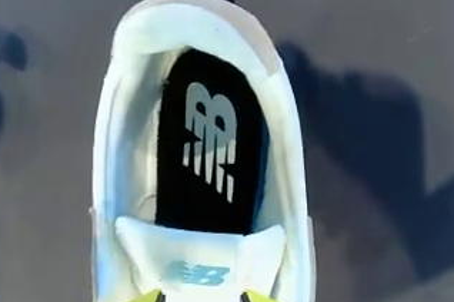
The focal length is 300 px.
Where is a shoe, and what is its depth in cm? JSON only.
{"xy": [199, 211], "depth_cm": 16.4}
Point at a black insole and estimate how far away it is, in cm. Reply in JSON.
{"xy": [212, 137], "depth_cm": 14.9}
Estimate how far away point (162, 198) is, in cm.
17.0
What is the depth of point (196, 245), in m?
0.103
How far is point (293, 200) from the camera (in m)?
0.112
